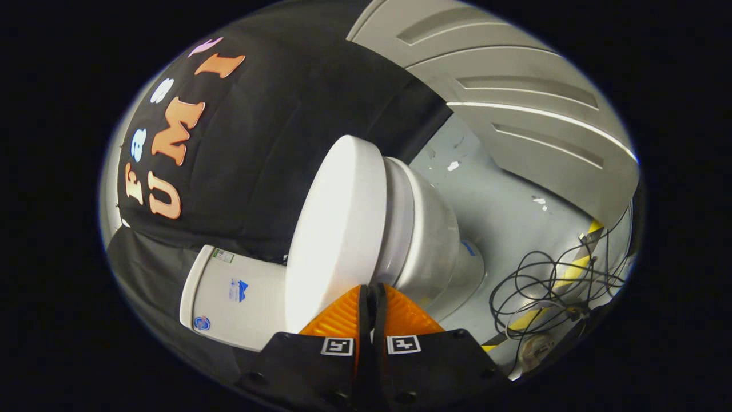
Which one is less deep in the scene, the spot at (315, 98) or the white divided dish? No white divided dish in view
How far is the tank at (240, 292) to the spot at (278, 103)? Approximately 88 centimeters
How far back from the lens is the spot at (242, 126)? Approximately 64 centimeters
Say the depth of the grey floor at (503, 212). Approximately 48 centimeters
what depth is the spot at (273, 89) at Approximately 58 centimeters
